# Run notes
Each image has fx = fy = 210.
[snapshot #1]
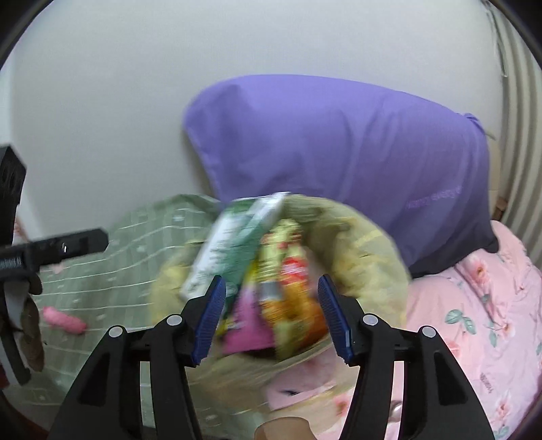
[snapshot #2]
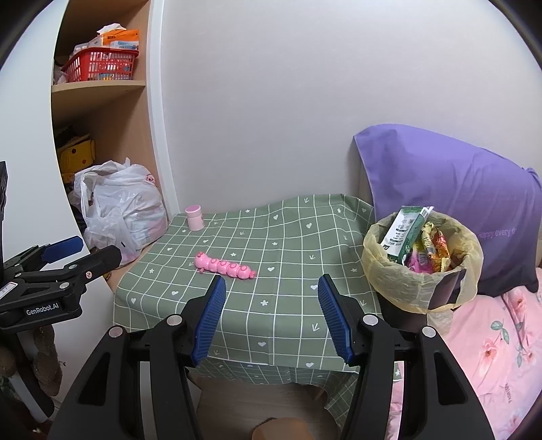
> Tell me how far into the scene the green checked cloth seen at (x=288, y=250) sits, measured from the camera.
About 51.6 cm
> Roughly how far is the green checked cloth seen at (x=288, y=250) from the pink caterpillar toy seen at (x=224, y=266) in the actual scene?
About 16.4 cm
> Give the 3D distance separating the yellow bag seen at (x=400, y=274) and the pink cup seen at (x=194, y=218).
About 54.8 cm
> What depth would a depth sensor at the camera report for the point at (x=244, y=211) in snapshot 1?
About 22.6 cm
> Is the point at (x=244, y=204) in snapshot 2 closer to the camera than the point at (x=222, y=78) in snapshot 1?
No
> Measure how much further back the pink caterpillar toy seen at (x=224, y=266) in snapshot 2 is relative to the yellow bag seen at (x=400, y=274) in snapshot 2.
About 17.7 cm
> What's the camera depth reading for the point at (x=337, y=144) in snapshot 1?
About 32.1 cm
